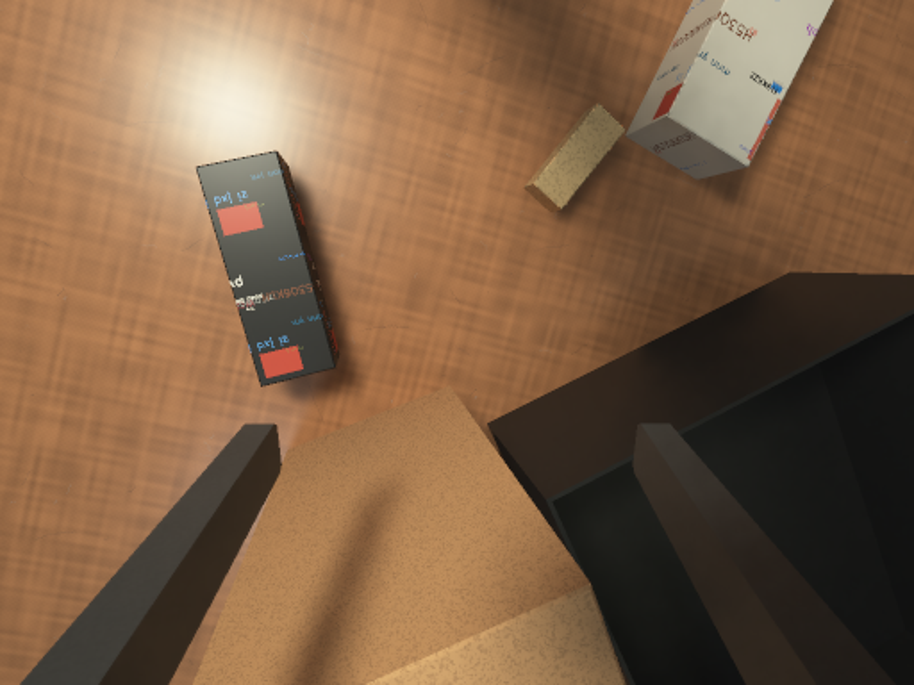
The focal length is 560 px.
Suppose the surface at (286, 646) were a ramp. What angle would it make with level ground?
90 deg

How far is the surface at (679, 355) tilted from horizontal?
90 deg

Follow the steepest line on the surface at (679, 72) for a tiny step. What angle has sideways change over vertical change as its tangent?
1 deg

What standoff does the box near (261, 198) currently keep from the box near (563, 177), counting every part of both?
13.1cm

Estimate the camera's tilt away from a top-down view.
12 deg

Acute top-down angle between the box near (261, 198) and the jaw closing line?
77 deg

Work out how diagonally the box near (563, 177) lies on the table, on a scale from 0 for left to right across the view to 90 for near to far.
51 deg

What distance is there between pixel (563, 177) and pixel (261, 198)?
16.6cm

